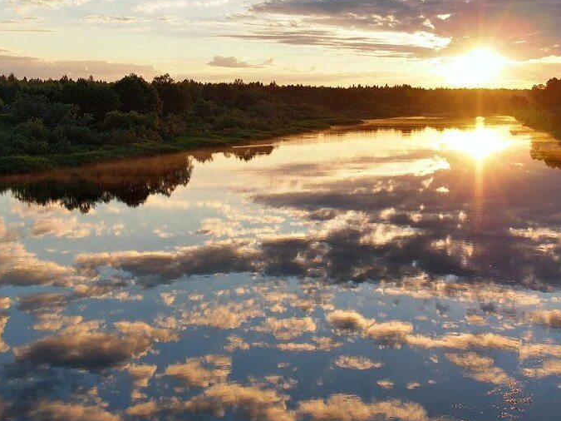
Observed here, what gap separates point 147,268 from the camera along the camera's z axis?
23.5 m

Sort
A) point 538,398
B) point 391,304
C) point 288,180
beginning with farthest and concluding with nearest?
point 288,180 > point 391,304 > point 538,398

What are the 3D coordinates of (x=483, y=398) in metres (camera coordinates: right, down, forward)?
(4.07, 3.75, 13.63)

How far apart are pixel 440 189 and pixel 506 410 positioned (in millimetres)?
28974

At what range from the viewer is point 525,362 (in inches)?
605

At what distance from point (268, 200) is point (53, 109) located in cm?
3423

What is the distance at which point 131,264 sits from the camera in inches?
950

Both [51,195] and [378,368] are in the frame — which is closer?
[378,368]

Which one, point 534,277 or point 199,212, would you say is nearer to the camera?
point 534,277

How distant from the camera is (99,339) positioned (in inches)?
672

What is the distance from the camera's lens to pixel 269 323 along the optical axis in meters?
18.0

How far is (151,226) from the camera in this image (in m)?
30.7

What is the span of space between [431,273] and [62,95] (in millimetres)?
58399

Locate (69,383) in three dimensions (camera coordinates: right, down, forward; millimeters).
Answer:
(-4541, 3682, 14629)

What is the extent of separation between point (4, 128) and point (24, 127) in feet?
13.2

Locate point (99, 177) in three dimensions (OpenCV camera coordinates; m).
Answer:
(-12.79, -2.35, 46.69)

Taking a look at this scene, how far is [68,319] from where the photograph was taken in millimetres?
18540

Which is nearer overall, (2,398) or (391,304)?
(2,398)

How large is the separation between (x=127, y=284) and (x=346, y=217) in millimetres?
13255

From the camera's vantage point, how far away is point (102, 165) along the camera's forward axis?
175 ft

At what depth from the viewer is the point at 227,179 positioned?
46.6 metres

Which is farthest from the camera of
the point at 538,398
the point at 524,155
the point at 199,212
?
the point at 524,155

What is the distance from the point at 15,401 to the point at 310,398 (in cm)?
599
